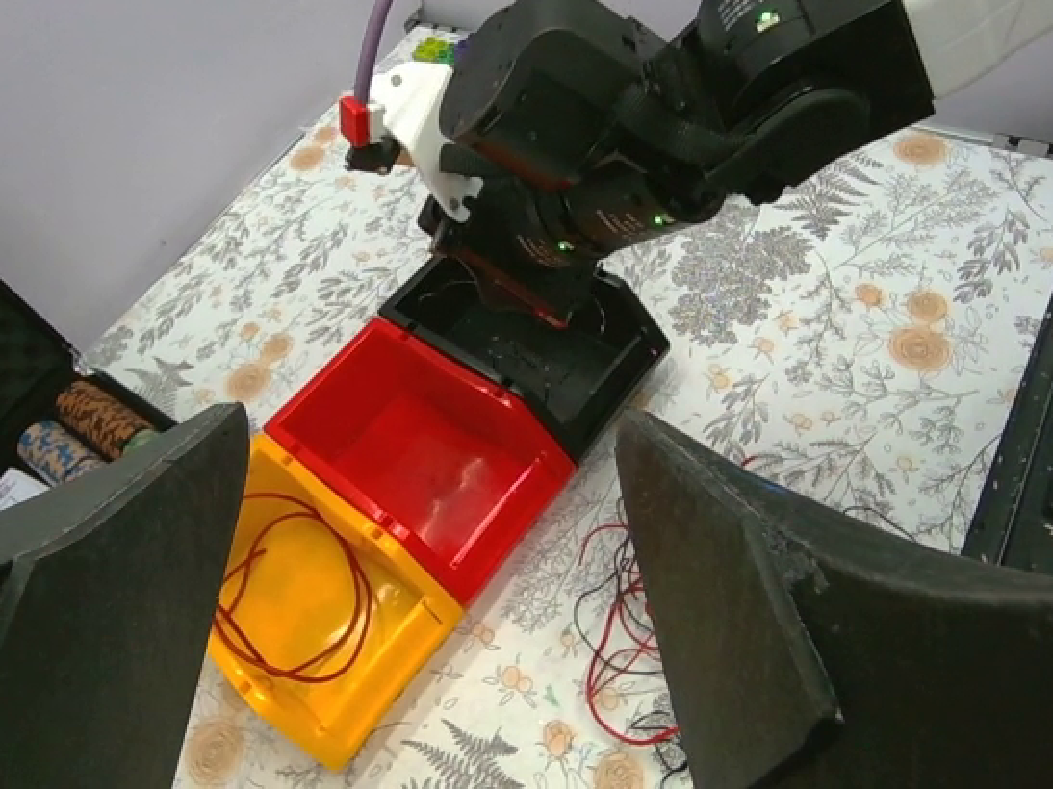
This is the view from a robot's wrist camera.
If the robot was trying to centre the yellow bin at column 293, row 610, did its aim overshoot to the left?
A) yes
B) no

B)

Were the yellow bin at column 293, row 610 exchanged with an item placed at the very middle of the picture, in which direction, right or left, would the yellow bin at column 293, row 610 be carried?
A) left
B) right

B)

